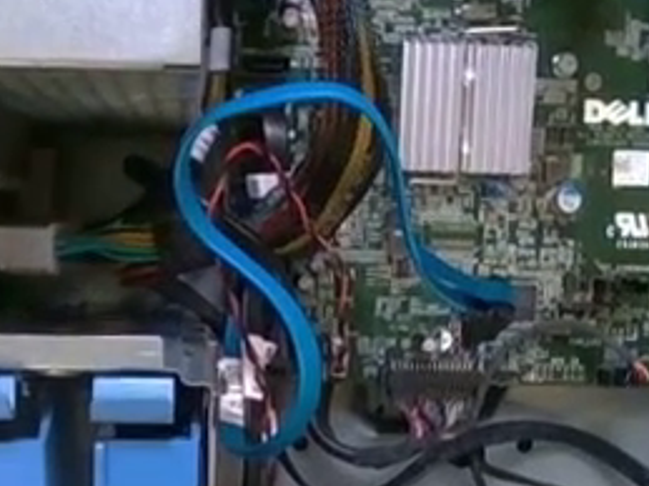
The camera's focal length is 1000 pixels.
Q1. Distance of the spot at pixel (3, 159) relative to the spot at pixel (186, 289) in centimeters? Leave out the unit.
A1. 6.1

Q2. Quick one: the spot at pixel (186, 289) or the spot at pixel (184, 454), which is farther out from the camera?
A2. spot at pixel (186, 289)

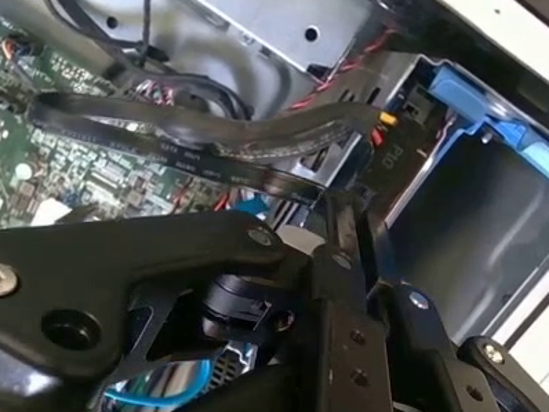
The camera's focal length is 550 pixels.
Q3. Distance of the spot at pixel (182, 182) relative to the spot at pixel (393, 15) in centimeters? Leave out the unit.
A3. 17.1

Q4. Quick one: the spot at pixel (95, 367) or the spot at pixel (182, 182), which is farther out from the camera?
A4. spot at pixel (182, 182)

